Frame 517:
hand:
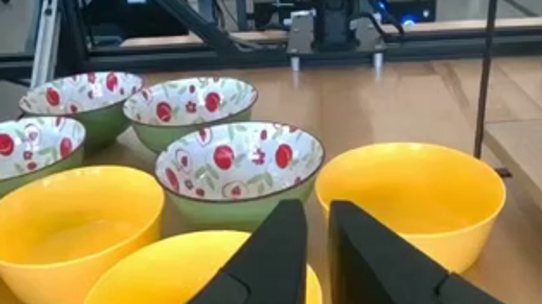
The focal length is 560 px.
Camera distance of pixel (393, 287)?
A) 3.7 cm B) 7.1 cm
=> B
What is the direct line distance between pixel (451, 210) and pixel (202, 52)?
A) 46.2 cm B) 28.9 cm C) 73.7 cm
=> A
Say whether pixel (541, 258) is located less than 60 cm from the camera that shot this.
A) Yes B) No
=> A
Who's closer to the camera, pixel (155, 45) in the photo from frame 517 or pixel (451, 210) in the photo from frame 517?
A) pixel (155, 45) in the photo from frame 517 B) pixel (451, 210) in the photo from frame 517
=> B
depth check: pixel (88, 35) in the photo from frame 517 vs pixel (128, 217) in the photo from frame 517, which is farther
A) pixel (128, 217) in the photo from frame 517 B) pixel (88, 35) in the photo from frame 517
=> B
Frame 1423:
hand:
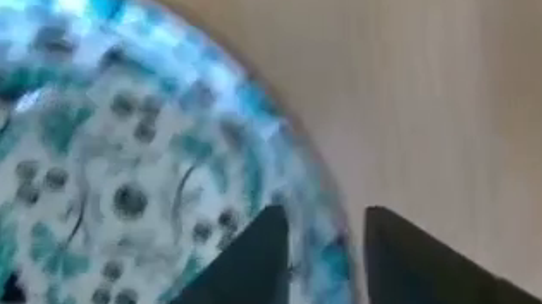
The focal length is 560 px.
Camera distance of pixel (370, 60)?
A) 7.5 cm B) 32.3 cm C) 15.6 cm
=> C
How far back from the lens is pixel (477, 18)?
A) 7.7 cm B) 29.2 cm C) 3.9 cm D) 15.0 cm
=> D
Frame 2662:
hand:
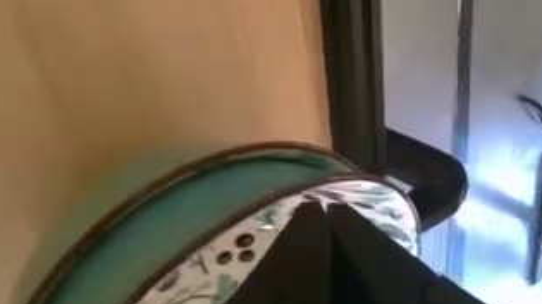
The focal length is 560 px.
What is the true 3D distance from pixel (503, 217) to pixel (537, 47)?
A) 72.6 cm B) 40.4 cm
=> A
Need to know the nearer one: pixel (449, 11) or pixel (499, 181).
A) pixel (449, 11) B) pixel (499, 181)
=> A
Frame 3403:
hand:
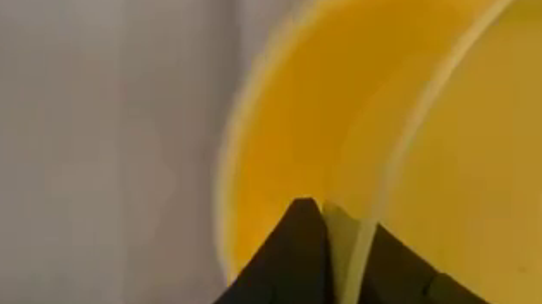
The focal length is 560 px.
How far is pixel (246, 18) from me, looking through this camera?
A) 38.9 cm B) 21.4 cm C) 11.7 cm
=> B
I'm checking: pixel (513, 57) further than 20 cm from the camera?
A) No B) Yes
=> A
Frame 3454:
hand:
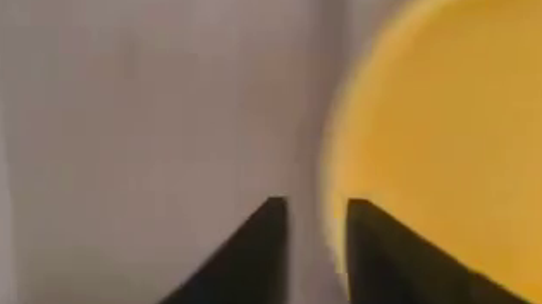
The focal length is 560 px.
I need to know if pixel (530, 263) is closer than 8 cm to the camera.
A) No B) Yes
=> A
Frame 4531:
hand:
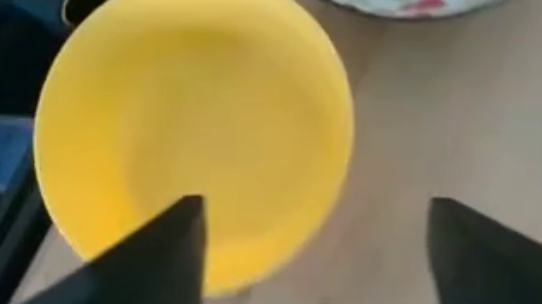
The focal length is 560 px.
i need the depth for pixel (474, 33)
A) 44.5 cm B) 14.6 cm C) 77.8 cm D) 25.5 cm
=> D
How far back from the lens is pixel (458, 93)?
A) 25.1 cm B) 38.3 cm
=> A
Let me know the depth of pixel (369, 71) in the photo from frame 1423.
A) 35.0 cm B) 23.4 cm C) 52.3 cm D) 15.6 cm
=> D
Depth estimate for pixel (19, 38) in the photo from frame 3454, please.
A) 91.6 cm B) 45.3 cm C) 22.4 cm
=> C
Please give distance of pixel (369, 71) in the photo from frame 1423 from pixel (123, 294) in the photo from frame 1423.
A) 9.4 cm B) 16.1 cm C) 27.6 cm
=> A
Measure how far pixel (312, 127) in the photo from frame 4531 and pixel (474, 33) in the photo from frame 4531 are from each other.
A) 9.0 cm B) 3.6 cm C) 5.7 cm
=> A
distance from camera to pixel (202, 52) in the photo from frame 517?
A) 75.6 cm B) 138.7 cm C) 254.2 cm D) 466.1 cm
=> A
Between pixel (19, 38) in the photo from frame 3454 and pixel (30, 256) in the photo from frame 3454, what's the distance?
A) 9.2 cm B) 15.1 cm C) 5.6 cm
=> A
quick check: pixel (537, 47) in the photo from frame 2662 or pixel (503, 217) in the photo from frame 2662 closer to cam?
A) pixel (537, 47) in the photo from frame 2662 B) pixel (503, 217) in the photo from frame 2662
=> A
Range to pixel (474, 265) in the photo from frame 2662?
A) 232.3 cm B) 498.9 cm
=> A
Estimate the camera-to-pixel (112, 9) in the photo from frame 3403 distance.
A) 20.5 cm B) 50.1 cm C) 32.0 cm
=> A
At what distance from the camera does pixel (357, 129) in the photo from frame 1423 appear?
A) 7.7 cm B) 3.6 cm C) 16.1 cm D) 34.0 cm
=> C
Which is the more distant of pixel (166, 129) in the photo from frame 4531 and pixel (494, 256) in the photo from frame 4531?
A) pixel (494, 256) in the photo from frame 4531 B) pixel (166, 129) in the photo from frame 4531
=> B
